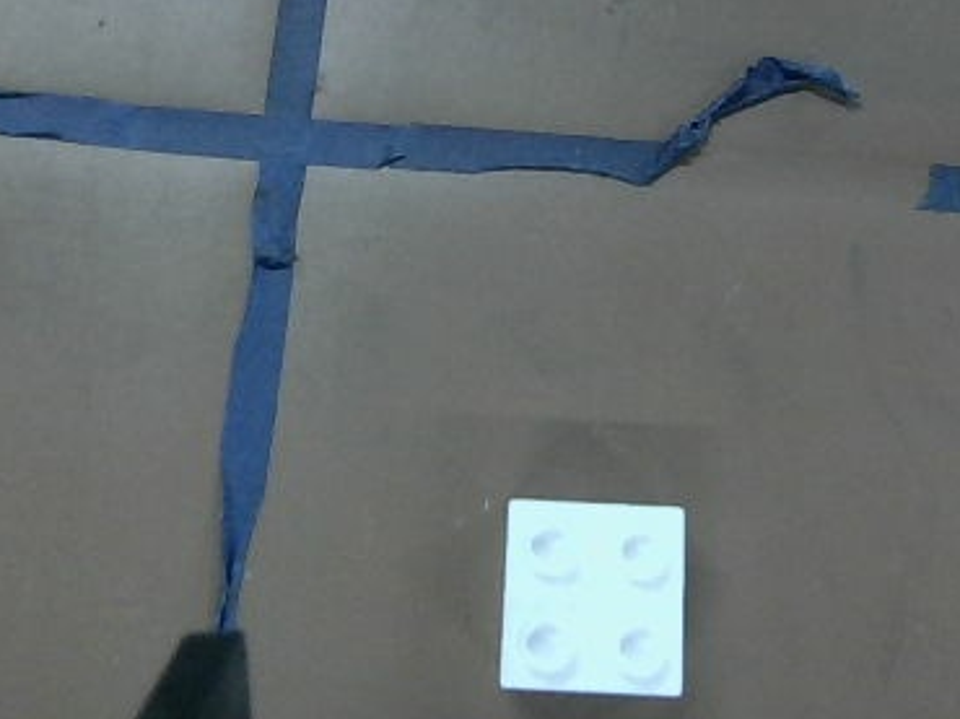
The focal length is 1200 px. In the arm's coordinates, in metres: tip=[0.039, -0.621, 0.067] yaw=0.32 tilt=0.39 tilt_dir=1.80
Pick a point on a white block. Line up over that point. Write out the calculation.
White block: pixel (592, 572)
Spot straight below the gripper: (580, 647)
Offset right in the image ≈ 0.002 m
Offset up in the image ≈ 0.013 m
Image right, in the arm's axes = (cos(yaw), sin(yaw)) = (cos(0.32), sin(0.32)) = (0.949, 0.315)
Image up, in the arm's axes = (-sin(yaw), cos(yaw)) = (-0.315, 0.949)
Move = offset right × image right + offset up × image up = 0.002 × (0.949, 0.315) + 0.013 × (-0.315, 0.949) = (-0.002, 0.013) m
New position = tip + move = (0.039, -0.621) + (-0.002, 0.013) = (0.037, -0.608) m
Distance to move = √((-0.002)² + 0.013²) = 0.013 m
Lined up before moving (within 0.02 m)? 0.013 < 0.02, so yes
